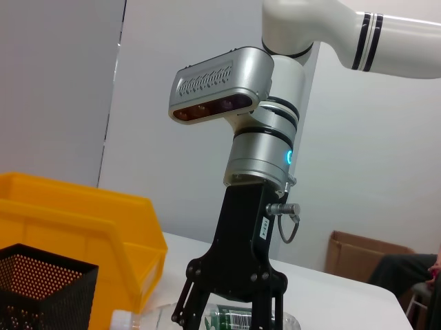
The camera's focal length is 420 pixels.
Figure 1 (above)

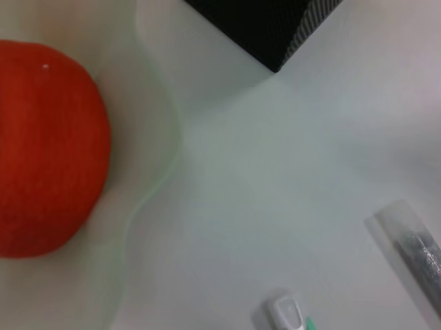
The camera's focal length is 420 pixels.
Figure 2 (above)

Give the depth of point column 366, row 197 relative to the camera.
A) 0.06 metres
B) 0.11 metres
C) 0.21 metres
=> C) 0.21 metres
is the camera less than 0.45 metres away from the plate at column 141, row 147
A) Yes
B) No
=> A) Yes
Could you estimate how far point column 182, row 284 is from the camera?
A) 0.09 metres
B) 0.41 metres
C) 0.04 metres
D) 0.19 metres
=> D) 0.19 metres
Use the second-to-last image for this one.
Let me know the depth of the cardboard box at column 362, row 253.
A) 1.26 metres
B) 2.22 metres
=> B) 2.22 metres
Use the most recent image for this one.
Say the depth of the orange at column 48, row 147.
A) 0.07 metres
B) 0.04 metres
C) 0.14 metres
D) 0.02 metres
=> C) 0.14 metres
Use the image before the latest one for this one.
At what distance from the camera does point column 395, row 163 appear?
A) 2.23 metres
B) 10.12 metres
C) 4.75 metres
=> A) 2.23 metres
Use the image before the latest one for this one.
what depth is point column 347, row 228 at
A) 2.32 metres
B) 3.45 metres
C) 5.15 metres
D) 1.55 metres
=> A) 2.32 metres
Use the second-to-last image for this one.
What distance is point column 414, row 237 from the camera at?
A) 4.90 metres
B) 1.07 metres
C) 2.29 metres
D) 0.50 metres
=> C) 2.29 metres
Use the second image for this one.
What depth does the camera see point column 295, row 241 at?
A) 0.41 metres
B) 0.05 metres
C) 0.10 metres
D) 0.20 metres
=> D) 0.20 metres
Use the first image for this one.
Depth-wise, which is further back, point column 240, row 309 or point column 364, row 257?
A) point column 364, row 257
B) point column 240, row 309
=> A) point column 364, row 257
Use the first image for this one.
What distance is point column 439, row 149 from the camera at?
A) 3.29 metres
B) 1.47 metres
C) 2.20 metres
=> C) 2.20 metres
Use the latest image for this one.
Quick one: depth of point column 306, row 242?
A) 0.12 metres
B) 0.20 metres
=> B) 0.20 metres
